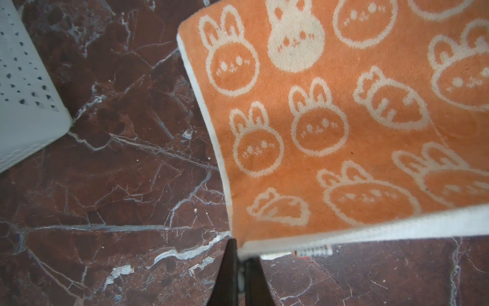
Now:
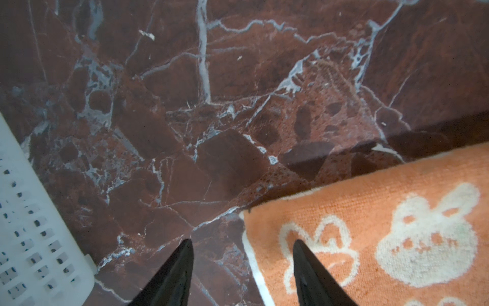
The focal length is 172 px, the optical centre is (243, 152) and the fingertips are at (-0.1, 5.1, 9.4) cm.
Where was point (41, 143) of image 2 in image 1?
[33, 10]
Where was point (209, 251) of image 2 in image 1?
[164, 85]
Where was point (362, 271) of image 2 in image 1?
[261, 69]
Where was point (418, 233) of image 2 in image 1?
[291, 31]
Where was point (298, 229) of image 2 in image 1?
[210, 20]
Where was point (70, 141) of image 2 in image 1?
[57, 6]
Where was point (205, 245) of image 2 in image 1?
[160, 81]
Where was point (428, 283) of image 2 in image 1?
[301, 68]
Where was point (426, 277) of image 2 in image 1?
[299, 63]
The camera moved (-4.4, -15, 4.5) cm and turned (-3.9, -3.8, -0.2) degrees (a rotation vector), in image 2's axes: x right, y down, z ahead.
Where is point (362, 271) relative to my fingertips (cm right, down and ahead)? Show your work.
Match in image 1: (261, 69)
Lens distortion: small
With the camera's turn undone = (261, 69) rotated by (3.9, 3.8, 0.2) degrees = (274, 53)
Disparity in y = 53 − 271 = -218 px
Pixels from centre = 53 − 152 = -99 px
Depth = (focal length × move down − pixels from centre × move ahead) / disparity = (172 × (-15) − (-99) × 4.5) / (-218) = (-2580 − (-445.5)) / (-218) = -2134.5 / (-218) = 9.8 cm
Right of the camera ≈ 6.7 cm
Down from the camera ≈ 6.3 cm
Offset = (right, down, depth) − fingertips = (6.7, 6.3, 9.8) − (-0.1, 5.1, 9.4) = (6.8, 1.2, 0.4) cm
Would closing now pinch that exact spot? no
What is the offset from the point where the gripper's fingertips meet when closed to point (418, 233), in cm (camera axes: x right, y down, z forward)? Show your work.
Match in image 1: (291, 31)
Lens distortion: small, but non-square pixels can throw off triangulation
Depth by eye ≈ 9.4 cm
Right of the camera ≈ 9.6 cm
Down from the camera ≈ 4.2 cm
Offset = (right, down, depth) − fingertips = (9.6, 4.2, 9.4) − (-0.1, 5.1, 9.4) = (9.7, -0.9, 0.0) cm
Would closing now pinch that exact spot? no
